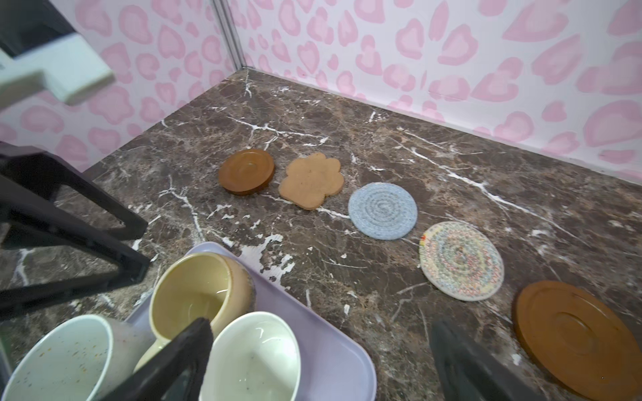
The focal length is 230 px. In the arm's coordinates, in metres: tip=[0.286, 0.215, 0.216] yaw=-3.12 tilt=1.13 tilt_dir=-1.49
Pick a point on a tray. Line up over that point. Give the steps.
Tray: at (337, 368)
Going straight down, the gripper lands at: (337, 365)
Gap right in the picture: about 0.001 m
Gap up in the picture: about -0.003 m
Picture right, in the arm's axes = (cos(yaw), sin(yaw)) = (cos(-3.12), sin(-3.12)) = (-1.000, -0.022)
Picture up, in the arm's axes = (-sin(yaw), cos(yaw)) = (0.022, -1.000)
Move = gap right * picture right + gap up * picture up = 0.001 * (-1.000, -0.022) + (-0.003) * (0.022, -1.000) = (-0.001, 0.003) m
Goal = tip + move = (0.286, 0.215) + (-0.001, 0.003) = (0.285, 0.218) m
Length of the move = sqrt((-0.001)^2 + 0.003^2) = 0.003 m
Lined up to begin with (within 0.02 m)? 0.003 < 0.02, so yes
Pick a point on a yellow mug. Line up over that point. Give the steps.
Yellow mug: at (206, 286)
Going straight down, the gripper lands at: (337, 365)
Gap right in the picture: about -0.158 m
Gap up in the picture: about 0.076 m
Picture right, in the arm's axes = (cos(yaw), sin(yaw)) = (cos(-3.12), sin(-3.12)) = (-1.000, -0.022)
Picture up, in the arm's axes = (-sin(yaw), cos(yaw)) = (0.022, -1.000)
Move = gap right * picture right + gap up * picture up = -0.158 * (-1.000, -0.022) + 0.076 * (0.022, -1.000) = (0.160, -0.073) m
Goal = tip + move = (0.286, 0.215) + (0.160, -0.073) = (0.446, 0.142) m
Length of the move = sqrt(0.160^2 + (-0.073)^2) = 0.176 m
Lined up to begin with (within 0.02 m)? 0.176 >= 0.02, so no
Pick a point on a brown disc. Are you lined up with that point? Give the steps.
Brown disc: at (246, 171)
Going straight down, the gripper lands at: (337, 365)
Gap right in the picture: about -0.161 m
Gap up in the picture: about 0.296 m
Picture right, in the arm's axes = (cos(yaw), sin(yaw)) = (cos(-3.12), sin(-3.12)) = (-1.000, -0.022)
Picture up, in the arm's axes = (-sin(yaw), cos(yaw)) = (0.022, -1.000)
Move = gap right * picture right + gap up * picture up = -0.161 * (-1.000, -0.022) + 0.296 * (0.022, -1.000) = (0.168, -0.292) m
Goal = tip + move = (0.286, 0.215) + (0.168, -0.292) = (0.454, -0.077) m
Length of the move = sqrt(0.168^2 + (-0.292)^2) = 0.337 m
Lined up (within 0.02 m)? 0.337 >= 0.02, so no
